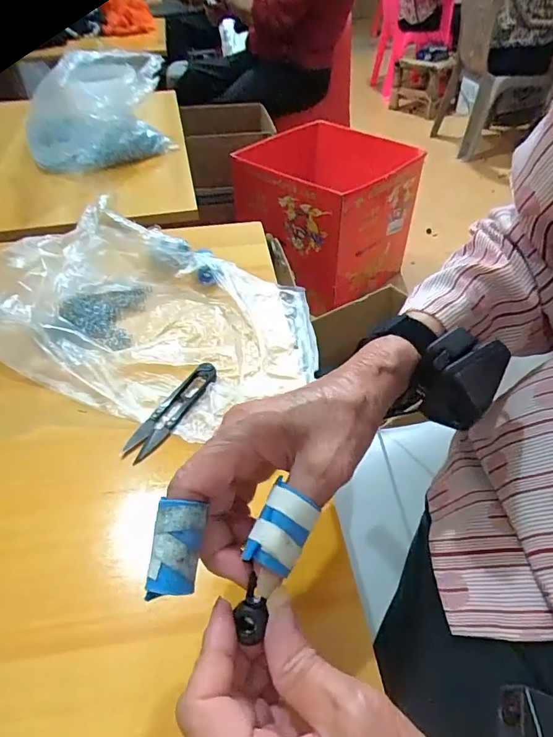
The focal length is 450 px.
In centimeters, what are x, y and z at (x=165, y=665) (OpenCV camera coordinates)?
(-6.1, 16.2, 24.5)

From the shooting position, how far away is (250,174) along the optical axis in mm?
1041

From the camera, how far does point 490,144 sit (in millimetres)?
2451

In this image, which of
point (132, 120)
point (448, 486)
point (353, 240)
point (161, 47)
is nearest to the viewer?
point (448, 486)

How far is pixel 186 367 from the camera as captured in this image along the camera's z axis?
0.39 m

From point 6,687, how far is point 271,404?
0.21 meters

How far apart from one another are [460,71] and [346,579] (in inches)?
102.70

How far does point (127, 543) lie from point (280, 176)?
3.010ft

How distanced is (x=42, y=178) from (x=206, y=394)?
1.676ft

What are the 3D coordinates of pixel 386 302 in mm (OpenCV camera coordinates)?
(225, -136, 919)

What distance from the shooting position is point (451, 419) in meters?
0.24

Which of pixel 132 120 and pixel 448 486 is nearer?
pixel 448 486

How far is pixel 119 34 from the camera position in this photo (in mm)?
1379

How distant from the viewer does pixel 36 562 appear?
28.1cm

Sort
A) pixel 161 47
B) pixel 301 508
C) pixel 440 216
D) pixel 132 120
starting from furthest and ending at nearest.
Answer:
pixel 440 216 → pixel 161 47 → pixel 132 120 → pixel 301 508

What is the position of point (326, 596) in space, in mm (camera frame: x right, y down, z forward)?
(30, 135, 267)

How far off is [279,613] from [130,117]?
0.74m

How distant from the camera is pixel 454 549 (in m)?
0.28

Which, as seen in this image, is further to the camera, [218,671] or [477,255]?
[477,255]

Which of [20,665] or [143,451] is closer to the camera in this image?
[20,665]

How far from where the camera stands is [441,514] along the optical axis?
314 millimetres

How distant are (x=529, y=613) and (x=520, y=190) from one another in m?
0.25

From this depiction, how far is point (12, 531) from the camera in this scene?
0.966 ft
